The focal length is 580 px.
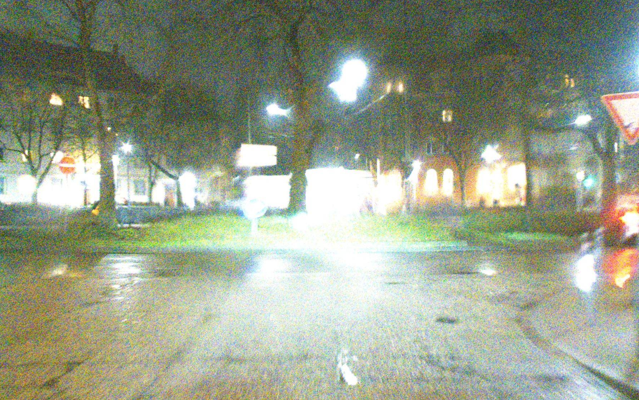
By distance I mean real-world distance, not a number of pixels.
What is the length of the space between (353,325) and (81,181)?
1470cm

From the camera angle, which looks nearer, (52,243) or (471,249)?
(471,249)

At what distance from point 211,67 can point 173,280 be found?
40.5 ft

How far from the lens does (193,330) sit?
22.5 ft

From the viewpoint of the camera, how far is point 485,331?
6.75m

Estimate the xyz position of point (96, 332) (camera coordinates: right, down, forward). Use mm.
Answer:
(-2593, 1463, 6755)

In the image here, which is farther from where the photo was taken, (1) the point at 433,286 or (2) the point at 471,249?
(2) the point at 471,249

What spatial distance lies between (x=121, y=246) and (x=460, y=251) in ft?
33.9

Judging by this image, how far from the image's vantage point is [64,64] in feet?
66.3

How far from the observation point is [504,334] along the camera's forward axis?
6.58 m

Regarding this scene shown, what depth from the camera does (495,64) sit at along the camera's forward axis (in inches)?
867

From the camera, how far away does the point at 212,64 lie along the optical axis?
1969 centimetres

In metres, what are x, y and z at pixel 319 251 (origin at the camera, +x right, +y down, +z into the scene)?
(0.00, 1.44, 17.02)

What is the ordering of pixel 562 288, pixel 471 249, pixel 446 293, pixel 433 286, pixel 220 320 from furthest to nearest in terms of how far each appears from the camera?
pixel 471 249 → pixel 433 286 → pixel 446 293 → pixel 220 320 → pixel 562 288

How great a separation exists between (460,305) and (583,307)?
184 centimetres

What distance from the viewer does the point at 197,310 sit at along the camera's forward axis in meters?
7.92

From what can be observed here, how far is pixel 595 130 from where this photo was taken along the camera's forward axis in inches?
345

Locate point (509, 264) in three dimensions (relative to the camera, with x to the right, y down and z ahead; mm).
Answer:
(4215, 1375, 12821)

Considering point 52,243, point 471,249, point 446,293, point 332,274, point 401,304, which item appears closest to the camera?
point 401,304

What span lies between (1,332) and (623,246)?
7482mm

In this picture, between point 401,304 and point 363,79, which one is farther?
point 363,79

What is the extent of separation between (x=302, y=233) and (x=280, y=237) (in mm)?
867

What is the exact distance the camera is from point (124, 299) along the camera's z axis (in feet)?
30.3
